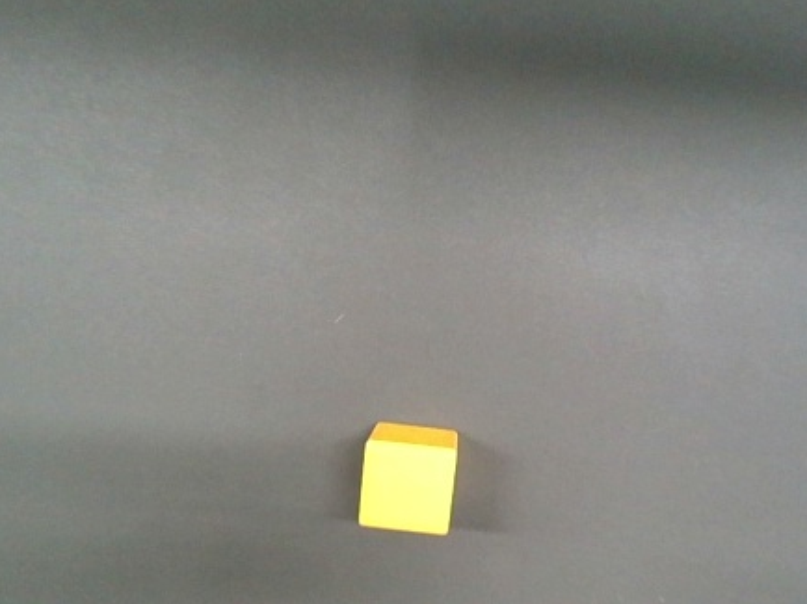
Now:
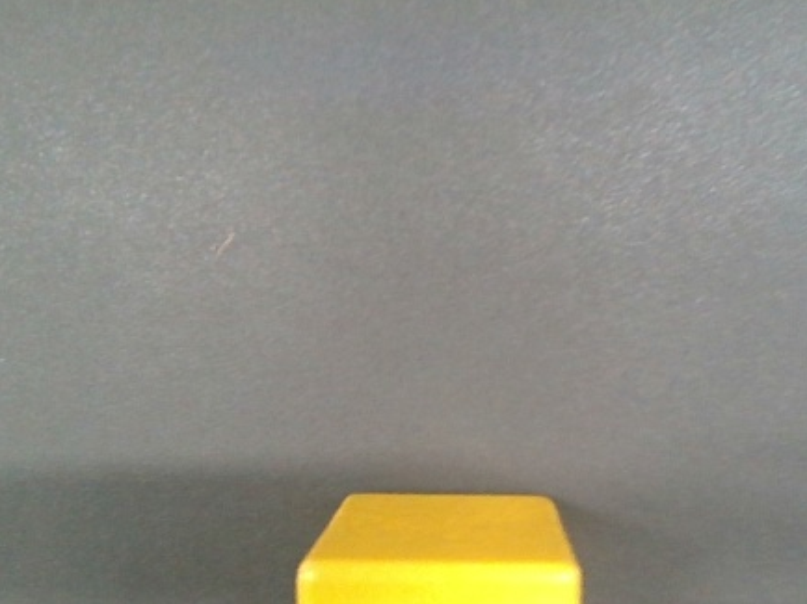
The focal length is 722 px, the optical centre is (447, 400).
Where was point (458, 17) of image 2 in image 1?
[434, 243]
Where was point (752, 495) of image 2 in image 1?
[531, 439]
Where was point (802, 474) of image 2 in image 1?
[551, 433]
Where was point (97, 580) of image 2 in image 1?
[268, 447]
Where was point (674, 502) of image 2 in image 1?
[500, 439]
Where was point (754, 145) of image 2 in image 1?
[543, 304]
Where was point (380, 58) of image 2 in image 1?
[402, 255]
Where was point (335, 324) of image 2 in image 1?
[374, 356]
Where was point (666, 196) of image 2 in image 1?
[508, 320]
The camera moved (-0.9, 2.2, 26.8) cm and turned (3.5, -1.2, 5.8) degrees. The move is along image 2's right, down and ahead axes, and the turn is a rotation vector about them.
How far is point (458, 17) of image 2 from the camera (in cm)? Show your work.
In image 1: (434, 243)
Lens distortion: small
With the camera's turn undone = (434, 243) rotated by (-3.5, 1.2, -5.8) degrees = (436, 290)
Shift in y = 290 − 17 = 273 px
Pixels from centre = 290 − 400 = -110 px
Depth = (focal length × move down − pixels from centre × move ahead) ÷ shift = (722 × 2.2 − (-110) × 26.8) ÷ 273 = (1588.4 − (-2948)) ÷ 273 = 4536.4 ÷ 273 = 16.6 cm
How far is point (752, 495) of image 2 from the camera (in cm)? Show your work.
In image 1: (531, 439)
Lens distortion: small
With the camera's turn undone = (531, 439) rotated by (-3.5, 1.2, -5.8) degrees = (553, 474)
Shift in x = 553 − 752 = -199 px
Pixels from centre = 553 − 447 = 106 px
Depth = (focal length × move right − pixels from centre × move ahead) ÷ shift = (722 × (-0.9) − 106 × 26.8) ÷ (-199) = (-649.8 − 2840.8) ÷ (-199) = -3490.6 ÷ (-199) = 17.5 cm
